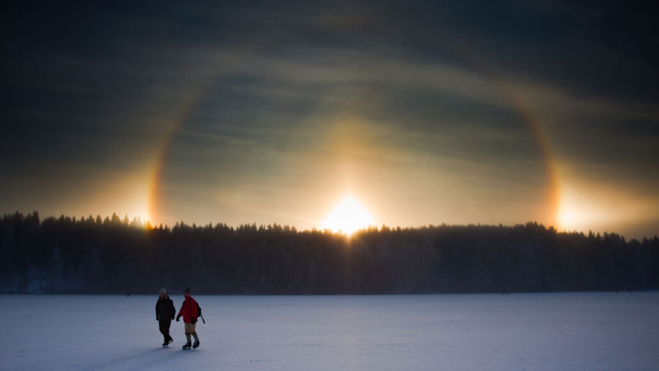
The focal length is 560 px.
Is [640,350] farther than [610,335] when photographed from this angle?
No

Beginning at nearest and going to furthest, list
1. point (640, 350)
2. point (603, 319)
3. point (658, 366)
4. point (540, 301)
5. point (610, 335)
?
point (658, 366)
point (640, 350)
point (610, 335)
point (603, 319)
point (540, 301)

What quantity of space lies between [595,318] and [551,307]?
17.3 metres

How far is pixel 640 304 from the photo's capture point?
195 ft

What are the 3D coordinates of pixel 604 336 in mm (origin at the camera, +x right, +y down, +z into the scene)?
(12367, 6781, 25266)

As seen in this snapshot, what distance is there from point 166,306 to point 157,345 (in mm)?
1875

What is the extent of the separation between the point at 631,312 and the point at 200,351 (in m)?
38.0

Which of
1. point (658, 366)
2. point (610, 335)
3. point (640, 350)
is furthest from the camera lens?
point (610, 335)

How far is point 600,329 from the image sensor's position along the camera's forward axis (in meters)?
28.7

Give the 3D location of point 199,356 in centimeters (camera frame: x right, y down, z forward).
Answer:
(-436, 573, 1878)

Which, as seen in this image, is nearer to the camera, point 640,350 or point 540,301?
point 640,350

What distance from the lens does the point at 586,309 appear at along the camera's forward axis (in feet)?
161

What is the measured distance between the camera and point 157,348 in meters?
21.1

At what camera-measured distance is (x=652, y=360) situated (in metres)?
17.5

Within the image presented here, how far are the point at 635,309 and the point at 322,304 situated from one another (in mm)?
32770

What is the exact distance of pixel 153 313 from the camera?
148ft

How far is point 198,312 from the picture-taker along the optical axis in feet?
68.8

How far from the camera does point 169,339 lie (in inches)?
850

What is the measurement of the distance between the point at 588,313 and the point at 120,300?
61468 millimetres

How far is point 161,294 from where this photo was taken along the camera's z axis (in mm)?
21375

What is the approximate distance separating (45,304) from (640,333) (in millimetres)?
55683

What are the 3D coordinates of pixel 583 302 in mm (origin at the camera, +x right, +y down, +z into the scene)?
(31030, 14247, 68500)
